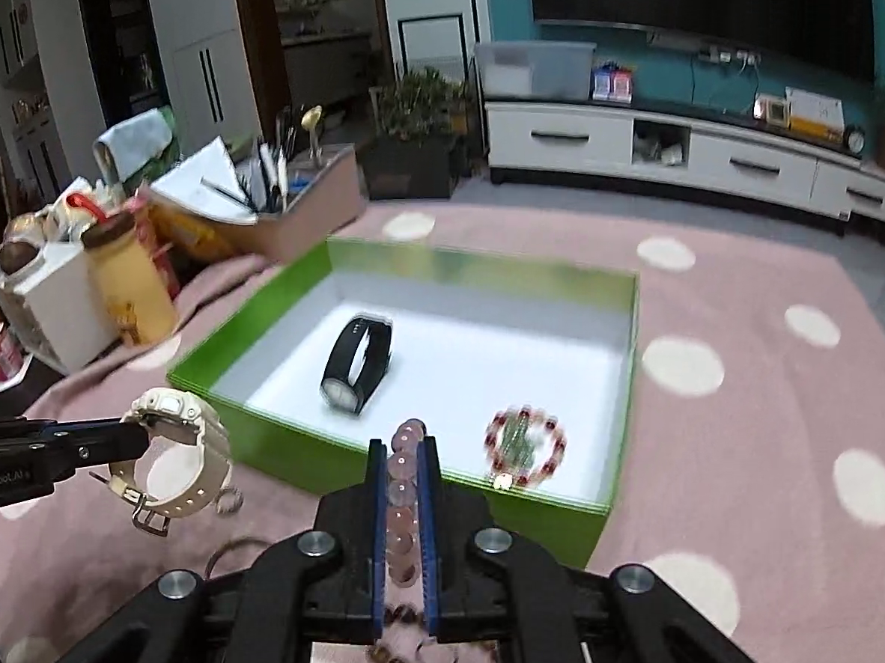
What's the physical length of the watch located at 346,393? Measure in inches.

~2.8 in

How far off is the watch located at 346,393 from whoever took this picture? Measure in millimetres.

~319 mm

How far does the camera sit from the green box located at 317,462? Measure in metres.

~0.244 m

